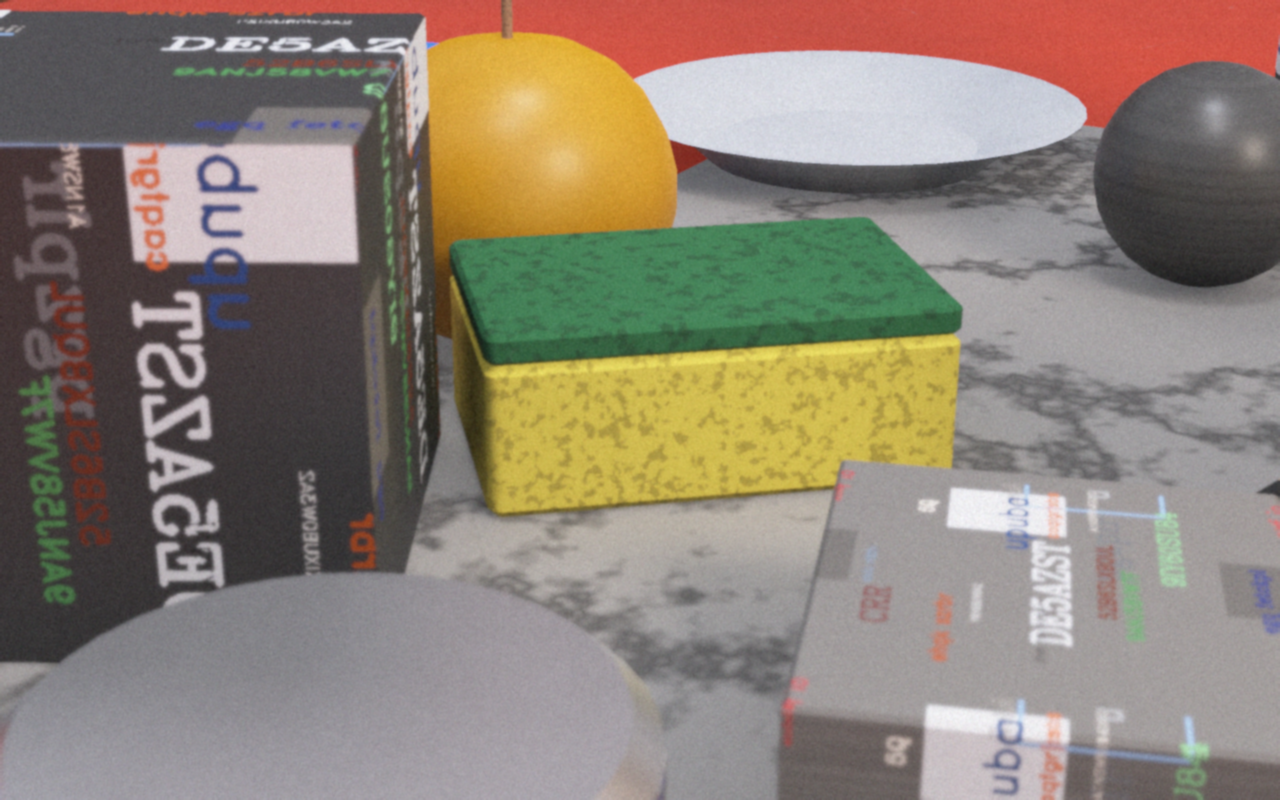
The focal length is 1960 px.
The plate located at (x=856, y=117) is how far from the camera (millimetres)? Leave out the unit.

647

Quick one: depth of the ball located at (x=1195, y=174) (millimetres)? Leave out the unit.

470

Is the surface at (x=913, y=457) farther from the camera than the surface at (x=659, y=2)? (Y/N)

N

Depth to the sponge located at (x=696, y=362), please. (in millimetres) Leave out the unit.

370

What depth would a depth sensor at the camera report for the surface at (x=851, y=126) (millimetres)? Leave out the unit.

637

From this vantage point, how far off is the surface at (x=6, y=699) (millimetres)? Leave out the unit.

314

